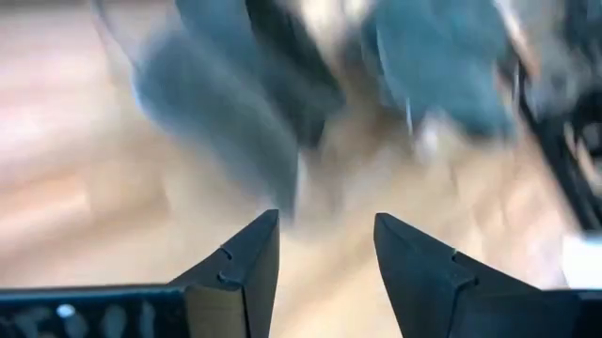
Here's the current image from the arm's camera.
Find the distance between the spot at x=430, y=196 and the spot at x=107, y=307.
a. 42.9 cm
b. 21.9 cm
a.
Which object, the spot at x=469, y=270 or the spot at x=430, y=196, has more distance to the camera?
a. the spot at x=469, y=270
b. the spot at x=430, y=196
b.
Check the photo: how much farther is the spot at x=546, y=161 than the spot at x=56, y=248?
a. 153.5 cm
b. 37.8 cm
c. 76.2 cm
b.
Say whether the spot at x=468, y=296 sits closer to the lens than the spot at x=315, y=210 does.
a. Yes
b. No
a.
